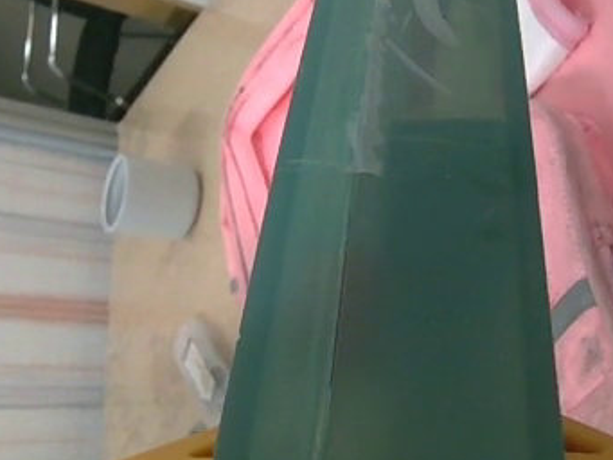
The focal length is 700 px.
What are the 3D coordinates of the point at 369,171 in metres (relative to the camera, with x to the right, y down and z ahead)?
(0.006, -0.006, 0.067)

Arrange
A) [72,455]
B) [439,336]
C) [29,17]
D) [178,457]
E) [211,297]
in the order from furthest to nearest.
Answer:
[29,17]
[72,455]
[211,297]
[178,457]
[439,336]

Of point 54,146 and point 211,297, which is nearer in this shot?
point 211,297

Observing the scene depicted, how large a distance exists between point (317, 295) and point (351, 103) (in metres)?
0.02

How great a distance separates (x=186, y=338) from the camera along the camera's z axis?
26.67 inches

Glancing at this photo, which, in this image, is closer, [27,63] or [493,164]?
[493,164]

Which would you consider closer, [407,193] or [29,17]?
[407,193]

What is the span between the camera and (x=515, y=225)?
0.210 ft

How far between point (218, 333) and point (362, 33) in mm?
567

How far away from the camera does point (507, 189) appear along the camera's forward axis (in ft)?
0.22

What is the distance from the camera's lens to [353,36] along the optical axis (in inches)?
3.00

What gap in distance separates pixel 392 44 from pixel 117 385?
83.4 cm

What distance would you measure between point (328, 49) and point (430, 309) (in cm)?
3.2

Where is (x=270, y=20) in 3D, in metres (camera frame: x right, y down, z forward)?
(-0.031, -0.186, 0.622)

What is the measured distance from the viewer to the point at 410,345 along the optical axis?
2.33 inches

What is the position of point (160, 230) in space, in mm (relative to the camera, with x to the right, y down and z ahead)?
(-137, 0, 698)

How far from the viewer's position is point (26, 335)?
3.026 feet

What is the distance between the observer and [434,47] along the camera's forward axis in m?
0.07

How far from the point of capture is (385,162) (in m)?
0.07

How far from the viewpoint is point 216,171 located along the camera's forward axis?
68.1 cm

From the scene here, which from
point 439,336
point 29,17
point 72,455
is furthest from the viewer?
point 29,17

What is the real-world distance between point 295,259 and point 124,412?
2.641 feet
